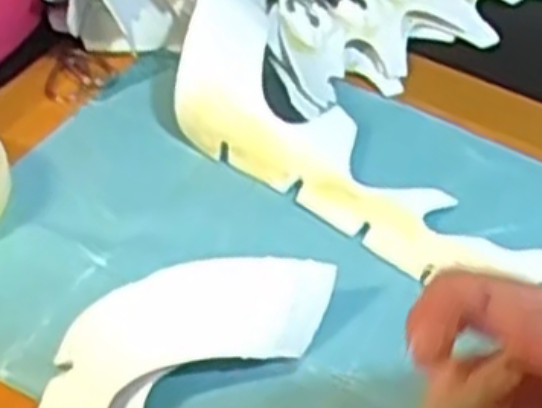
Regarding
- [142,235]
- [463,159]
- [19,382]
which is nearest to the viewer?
[19,382]

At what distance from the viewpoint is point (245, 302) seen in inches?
16.73

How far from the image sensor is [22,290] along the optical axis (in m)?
0.45

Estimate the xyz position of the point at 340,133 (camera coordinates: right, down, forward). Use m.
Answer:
(0.033, -0.034, 0.510)

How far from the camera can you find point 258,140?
0.50m

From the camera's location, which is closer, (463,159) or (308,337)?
(308,337)

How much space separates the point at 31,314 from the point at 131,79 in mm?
154

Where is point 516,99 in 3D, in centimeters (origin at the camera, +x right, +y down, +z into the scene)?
(12.7, -5.4, 54.1)

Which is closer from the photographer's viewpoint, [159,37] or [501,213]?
[501,213]

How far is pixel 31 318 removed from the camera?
0.44 metres

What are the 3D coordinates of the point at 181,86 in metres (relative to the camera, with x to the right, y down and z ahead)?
(-0.042, -0.056, 0.503)

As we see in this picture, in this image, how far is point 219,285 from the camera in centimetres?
42.6

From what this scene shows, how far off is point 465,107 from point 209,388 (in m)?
0.21

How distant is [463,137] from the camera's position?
529 millimetres

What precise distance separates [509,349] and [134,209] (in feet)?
0.78

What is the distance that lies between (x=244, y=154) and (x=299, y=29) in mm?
86

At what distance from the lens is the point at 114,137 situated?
1.711 feet

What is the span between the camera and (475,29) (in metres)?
0.60

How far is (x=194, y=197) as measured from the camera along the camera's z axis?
494 mm

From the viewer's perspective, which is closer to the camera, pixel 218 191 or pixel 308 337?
pixel 308 337

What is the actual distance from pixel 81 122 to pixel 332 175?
0.13 meters

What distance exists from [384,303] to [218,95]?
127mm

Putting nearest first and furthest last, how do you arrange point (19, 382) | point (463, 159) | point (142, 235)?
point (19, 382)
point (142, 235)
point (463, 159)
